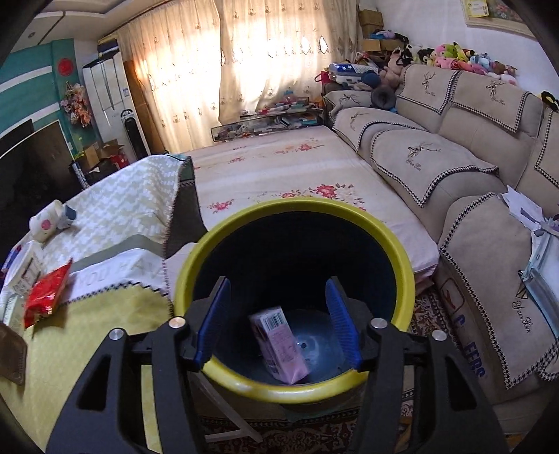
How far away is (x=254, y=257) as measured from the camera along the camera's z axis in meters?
0.290

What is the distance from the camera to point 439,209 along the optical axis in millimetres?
659

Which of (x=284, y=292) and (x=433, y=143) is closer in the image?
(x=284, y=292)

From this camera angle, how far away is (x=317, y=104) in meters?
2.219

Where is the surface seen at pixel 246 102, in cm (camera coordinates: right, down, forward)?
(-38.8, -156.9, 231.9)

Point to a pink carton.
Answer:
[280,345]

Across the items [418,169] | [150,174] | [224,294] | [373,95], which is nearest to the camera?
[224,294]

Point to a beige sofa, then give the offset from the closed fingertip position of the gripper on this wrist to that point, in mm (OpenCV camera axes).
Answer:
(454, 167), offset (728, -287, 504)

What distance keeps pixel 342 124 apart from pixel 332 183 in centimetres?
72.3

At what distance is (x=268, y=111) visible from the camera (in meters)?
2.219

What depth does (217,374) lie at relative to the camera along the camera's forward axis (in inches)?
5.09

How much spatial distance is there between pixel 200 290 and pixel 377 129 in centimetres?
136.7

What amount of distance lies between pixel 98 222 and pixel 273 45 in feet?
8.815

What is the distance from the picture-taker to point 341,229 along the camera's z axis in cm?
26.0

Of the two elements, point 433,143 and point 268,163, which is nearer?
point 433,143

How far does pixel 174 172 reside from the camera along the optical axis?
368mm

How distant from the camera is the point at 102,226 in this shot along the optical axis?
0.776ft

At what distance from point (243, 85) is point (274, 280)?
2.633 m

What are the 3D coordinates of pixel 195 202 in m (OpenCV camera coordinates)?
(-0.188, -0.059, 0.466)
